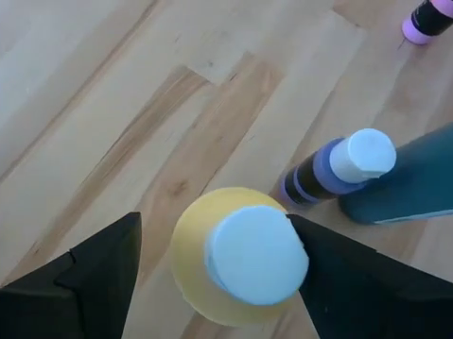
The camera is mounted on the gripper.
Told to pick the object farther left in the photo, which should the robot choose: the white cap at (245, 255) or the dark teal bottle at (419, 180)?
the white cap
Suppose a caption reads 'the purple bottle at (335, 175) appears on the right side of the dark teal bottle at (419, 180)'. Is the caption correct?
no
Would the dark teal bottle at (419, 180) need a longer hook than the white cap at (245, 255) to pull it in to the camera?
yes
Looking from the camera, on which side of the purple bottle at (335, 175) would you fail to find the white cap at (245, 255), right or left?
right
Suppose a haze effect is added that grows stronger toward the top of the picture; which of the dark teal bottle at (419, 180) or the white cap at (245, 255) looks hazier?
the dark teal bottle
